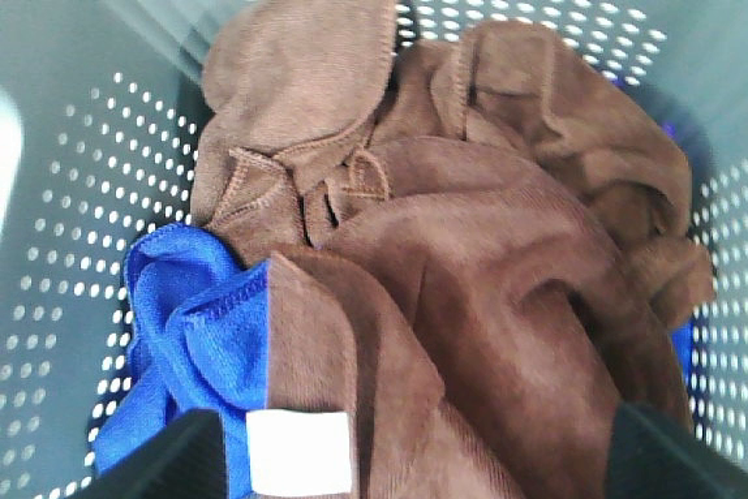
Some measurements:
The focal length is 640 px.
* **planar end effector move to the grey perforated basket located at (x=102, y=110):** 11 cm to the left / 5 cm up
* **L/R offset from the gripper to the blue cloth located at (x=198, y=345):** 8 cm to the left
* **the white label located at (x=300, y=450) lateral position vs fingertips:** 4 cm to the left
* **fingertip plane to the white label located at (x=300, y=450):** 7 cm
* **the grey perforated basket located at (x=102, y=110) offset from the jaw tips along pointing direction:** 15 cm
